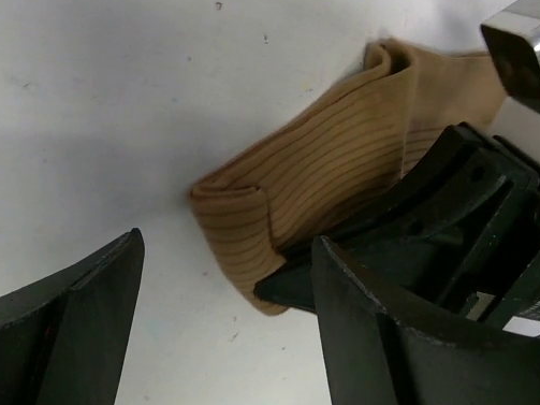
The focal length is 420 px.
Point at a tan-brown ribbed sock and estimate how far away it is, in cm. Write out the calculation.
Position in the image: (307, 175)
Opposite edges: (220, 264), (448, 56)
Size in pixels = √((448 - 220)² + (264 - 56)²) = 309 px
Physical size ≈ 16.5 cm
Depth = focal length × physical size / size in pixels = 420 × 16.5 / 309 = 22.4 cm
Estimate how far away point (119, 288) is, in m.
0.12
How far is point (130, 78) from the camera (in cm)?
15.6
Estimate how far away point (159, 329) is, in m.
0.22
